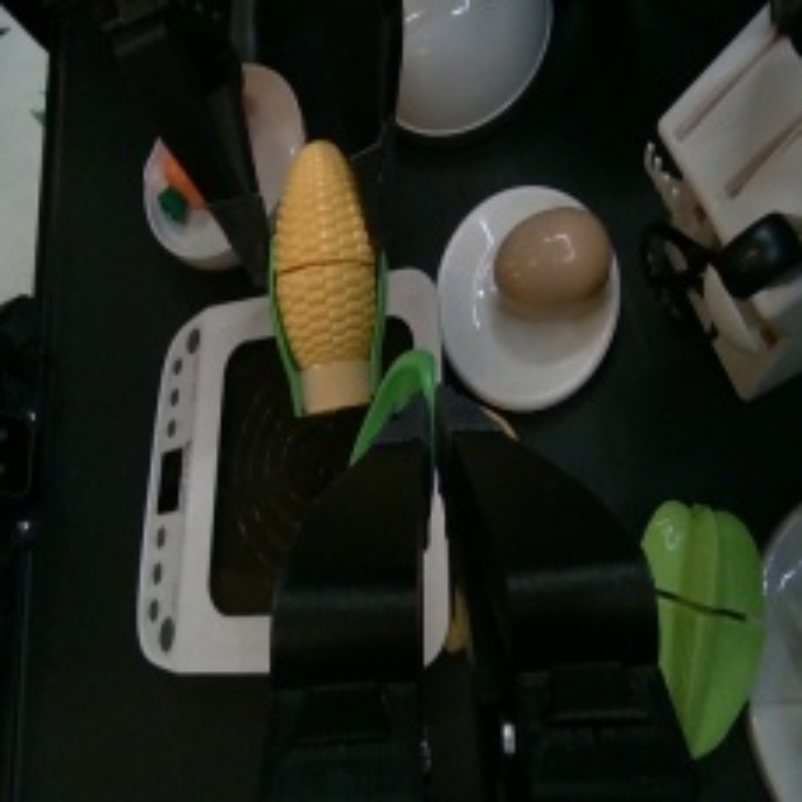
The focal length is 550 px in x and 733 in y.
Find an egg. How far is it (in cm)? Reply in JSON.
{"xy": [534, 285], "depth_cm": 27.6}
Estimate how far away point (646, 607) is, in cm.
7.1
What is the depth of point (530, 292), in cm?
27.7
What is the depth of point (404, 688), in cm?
7.1
